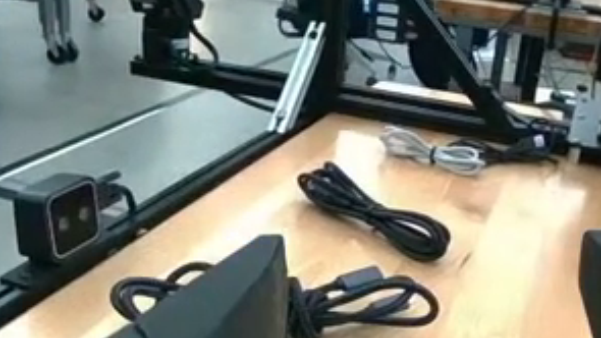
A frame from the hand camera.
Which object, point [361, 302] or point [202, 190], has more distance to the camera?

point [202, 190]

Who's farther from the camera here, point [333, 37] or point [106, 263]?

point [333, 37]

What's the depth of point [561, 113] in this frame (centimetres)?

83.3

